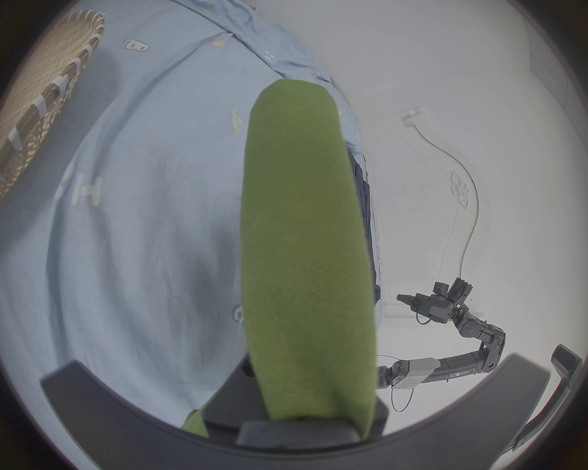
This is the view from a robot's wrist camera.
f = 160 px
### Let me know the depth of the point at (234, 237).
191 mm

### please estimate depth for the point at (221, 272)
171 mm

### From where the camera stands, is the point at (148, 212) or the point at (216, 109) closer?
the point at (148, 212)

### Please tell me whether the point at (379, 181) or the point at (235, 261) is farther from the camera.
the point at (379, 181)

